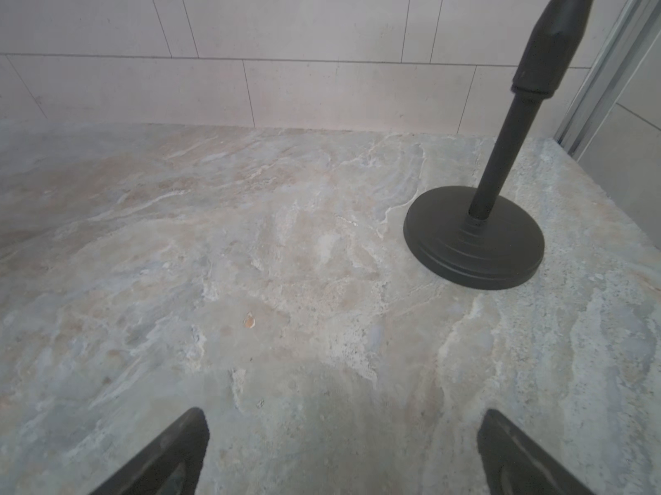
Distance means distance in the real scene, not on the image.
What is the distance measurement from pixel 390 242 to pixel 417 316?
73 mm

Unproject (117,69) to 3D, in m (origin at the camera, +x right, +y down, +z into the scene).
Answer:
(-0.285, -0.222, 0.396)

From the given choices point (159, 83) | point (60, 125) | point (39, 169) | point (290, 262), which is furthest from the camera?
point (60, 125)

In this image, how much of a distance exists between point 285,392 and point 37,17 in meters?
0.51

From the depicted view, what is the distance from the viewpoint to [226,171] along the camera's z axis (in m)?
0.34

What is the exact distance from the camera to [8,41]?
1.243ft

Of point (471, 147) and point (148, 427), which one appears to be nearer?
point (148, 427)

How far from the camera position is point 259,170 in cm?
33.6

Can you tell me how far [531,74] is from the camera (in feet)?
0.55

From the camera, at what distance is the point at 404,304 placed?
205 millimetres

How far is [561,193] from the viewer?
0.30 metres

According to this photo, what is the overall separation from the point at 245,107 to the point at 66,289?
1.004 ft

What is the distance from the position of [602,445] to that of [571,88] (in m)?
0.41

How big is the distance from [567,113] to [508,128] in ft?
0.97

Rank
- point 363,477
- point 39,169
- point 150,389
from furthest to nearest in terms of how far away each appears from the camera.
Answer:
point 39,169, point 150,389, point 363,477

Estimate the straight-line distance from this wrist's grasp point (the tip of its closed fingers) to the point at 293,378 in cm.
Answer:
8.4

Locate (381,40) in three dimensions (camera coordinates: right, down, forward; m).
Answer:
(0.065, -0.245, 0.365)

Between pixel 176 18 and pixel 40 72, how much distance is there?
8.22 inches

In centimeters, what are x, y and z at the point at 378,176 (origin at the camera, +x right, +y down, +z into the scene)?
(5.6, -7.6, 32.4)

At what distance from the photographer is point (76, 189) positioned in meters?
0.32

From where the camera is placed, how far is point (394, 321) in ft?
0.64

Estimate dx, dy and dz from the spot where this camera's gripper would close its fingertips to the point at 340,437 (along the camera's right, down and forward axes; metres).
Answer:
(0.002, 0.042, 0.055)

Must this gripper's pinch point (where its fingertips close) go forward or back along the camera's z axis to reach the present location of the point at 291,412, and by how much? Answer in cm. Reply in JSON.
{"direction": "forward", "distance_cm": 6.4}

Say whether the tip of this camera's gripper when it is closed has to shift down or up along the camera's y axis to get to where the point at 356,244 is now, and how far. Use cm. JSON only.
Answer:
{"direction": "up", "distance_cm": 5.7}

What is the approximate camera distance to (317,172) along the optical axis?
0.33 m

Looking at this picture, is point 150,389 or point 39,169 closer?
point 150,389

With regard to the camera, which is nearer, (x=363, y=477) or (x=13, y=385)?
(x=363, y=477)
